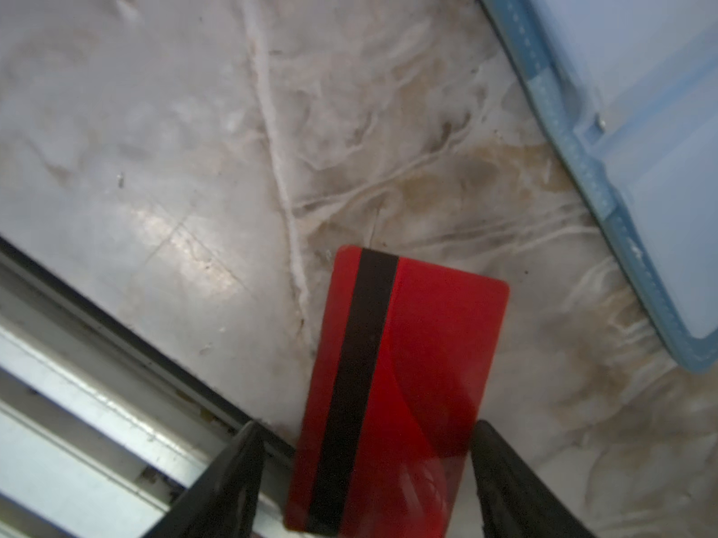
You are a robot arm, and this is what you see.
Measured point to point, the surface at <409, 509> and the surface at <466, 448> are twenty-four millimetres apart.
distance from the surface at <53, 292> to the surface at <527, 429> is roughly one hundred forty-seven millimetres
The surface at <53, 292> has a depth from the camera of eighty-five millimetres.
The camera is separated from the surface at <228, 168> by eighty-two millimetres.
